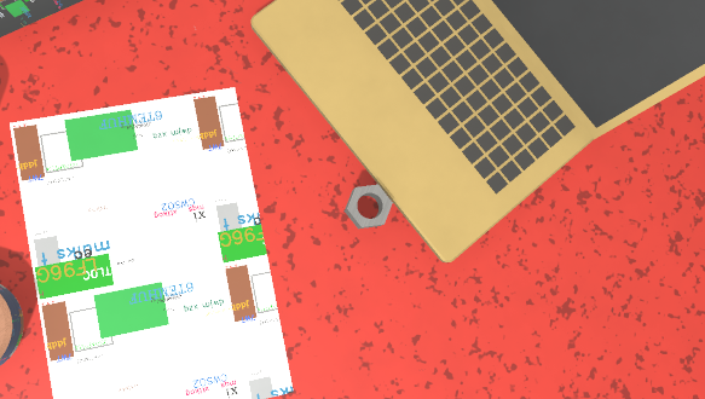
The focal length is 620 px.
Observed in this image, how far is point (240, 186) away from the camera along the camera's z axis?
0.595m

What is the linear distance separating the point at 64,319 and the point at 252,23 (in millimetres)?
328

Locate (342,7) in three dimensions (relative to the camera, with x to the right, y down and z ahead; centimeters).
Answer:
(-1.0, -19.0, 62.0)

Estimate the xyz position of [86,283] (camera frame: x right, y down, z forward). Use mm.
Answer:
(-244, 77, 563)

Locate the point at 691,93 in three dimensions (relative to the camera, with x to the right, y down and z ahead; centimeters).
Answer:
(36.3, -11.3, 68.0)

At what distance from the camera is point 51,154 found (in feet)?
1.876

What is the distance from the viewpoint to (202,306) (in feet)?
1.888

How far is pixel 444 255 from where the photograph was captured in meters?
0.605

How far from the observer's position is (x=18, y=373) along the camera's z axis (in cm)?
54.5

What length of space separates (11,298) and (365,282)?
0.319m

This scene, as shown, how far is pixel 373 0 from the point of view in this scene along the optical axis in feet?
2.054

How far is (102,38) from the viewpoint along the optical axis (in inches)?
23.33

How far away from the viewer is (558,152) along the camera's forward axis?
2.085 ft

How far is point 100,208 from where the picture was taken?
573 mm

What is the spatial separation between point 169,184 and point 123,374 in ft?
0.585
